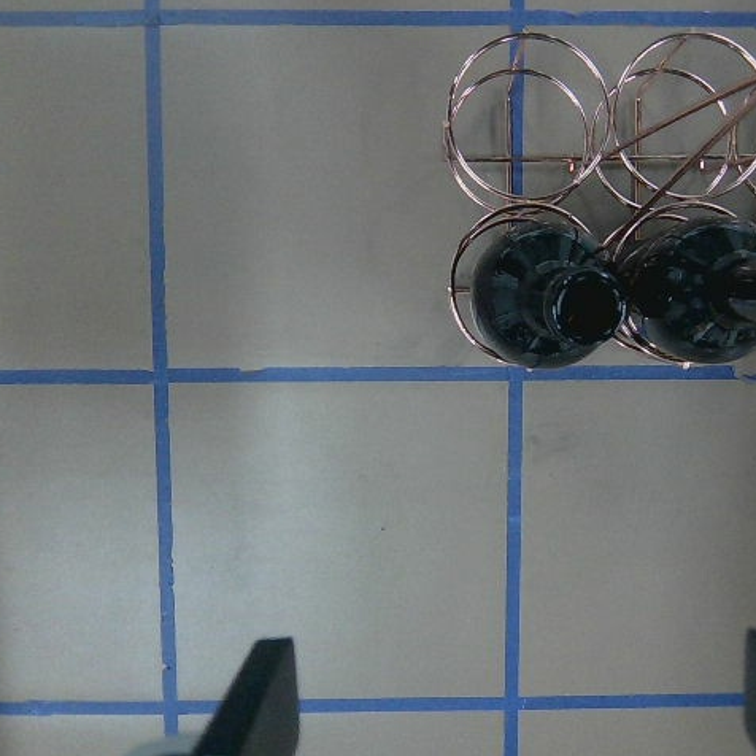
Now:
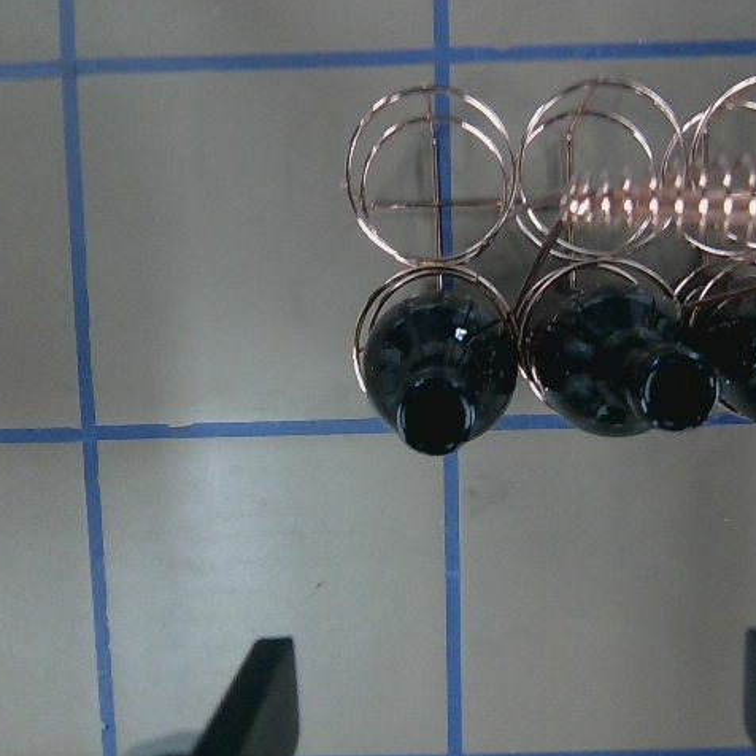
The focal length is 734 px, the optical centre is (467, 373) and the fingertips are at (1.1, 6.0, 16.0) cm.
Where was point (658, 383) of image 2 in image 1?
out of view
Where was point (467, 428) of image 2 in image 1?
[618, 319]
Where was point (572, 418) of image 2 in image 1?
[669, 344]
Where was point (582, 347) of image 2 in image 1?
[684, 275]
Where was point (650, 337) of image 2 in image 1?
out of view
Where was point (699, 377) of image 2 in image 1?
out of view
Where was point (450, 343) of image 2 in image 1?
[563, 263]
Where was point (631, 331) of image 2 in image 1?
[735, 254]
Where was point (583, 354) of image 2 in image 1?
[686, 281]
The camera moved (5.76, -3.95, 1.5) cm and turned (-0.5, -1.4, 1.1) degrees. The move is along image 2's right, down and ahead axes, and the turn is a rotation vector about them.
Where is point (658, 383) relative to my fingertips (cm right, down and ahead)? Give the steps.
Same point in image 1: out of view, so can't triangulate
Estimated depth ≈ 24.5 cm
Right of the camera = (x − centre x) × depth / focal length = (658 − 467) × 24.5 / 734 = 6.4 cm
Down from the camera = (y − centre y) × depth / focal length = (383 − 373) × 24.5 / 734 = 0.3 cm
From the fingertips = (right, down, depth) − fingertips = (6.4, 0.3, 24.5) − (1.1, 6.0, 16.0) = (5.3, -5.7, 8.5) cm
Between the fingers? no
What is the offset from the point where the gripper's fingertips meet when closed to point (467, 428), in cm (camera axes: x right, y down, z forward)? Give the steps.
Same point in image 1: (618, 319)
Lens distortion: small
Without the rotation = (618, 319) rotated by (0.5, 1.4, -1.1) degrees = (636, 309)
Parallax in x = 636 − 467 = 169 px
Pixels from centre = 636 − 467 = 169 px
Depth = (focal length × move right − pixels from centre × move ahead) / parallax = (734 × 5.76 − 169 × 1.5) / 169 = (4227.84 − 253.5) / 169 = 3974.34 / 169 = 23.5 cm
Right of the camera = (x − centre x) × depth / focal length = (467 − 467) × 23.5 / 734 = 0.0 cm
Down from the camera = (y − centre y) × depth / focal length = (428 − 373) × 23.5 / 734 = 1.8 cm
From the fingertips = (right, down, depth) − fingertips = (0.0, 1.8, 23.5) − (1.1, 6.0, 16.0) = (-1.1, -4.2, 7.5) cm
Between the fingers? no
